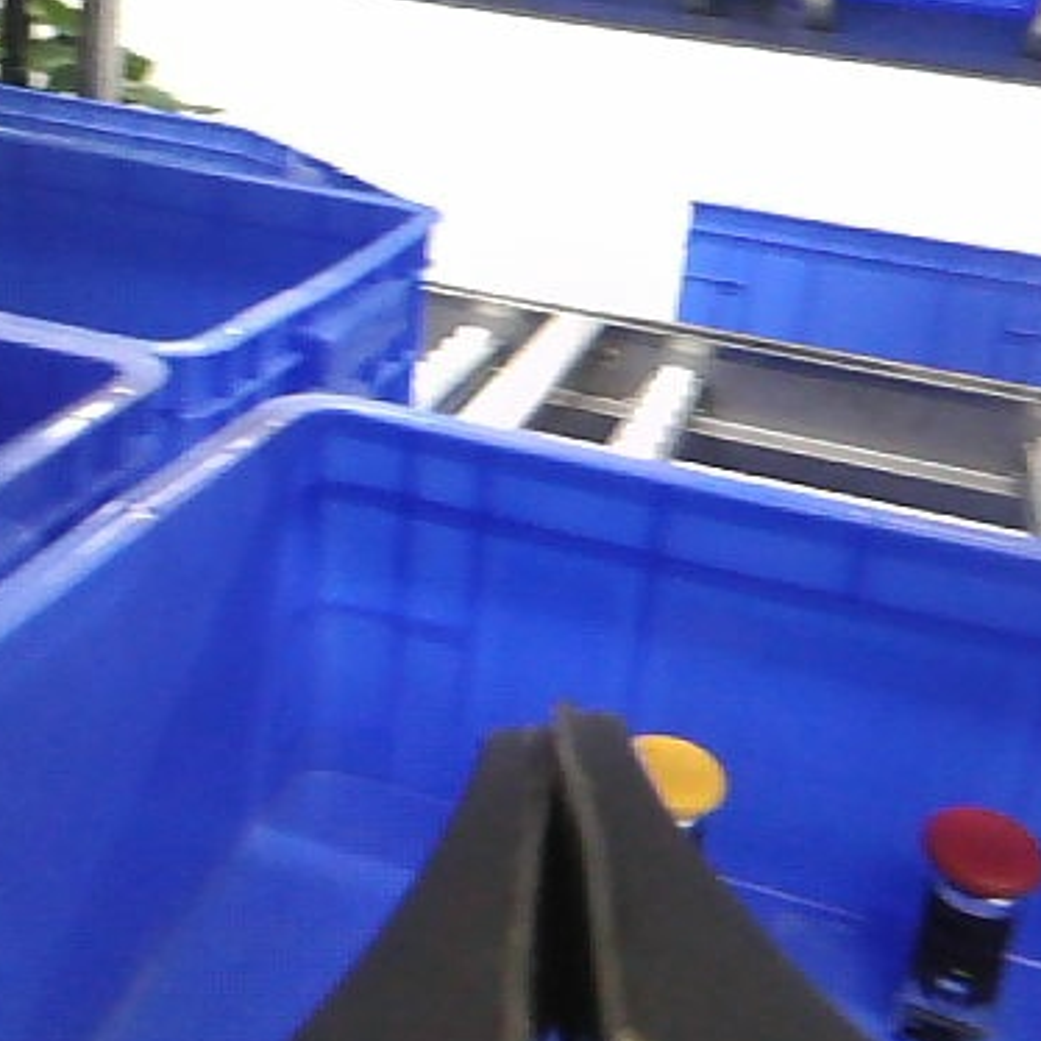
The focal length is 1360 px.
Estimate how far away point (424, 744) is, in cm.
51.3
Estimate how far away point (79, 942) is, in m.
0.387
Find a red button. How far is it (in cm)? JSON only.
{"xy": [978, 844], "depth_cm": 41.7}
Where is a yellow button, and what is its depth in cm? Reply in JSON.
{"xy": [688, 775], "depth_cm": 43.2}
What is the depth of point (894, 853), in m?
0.475
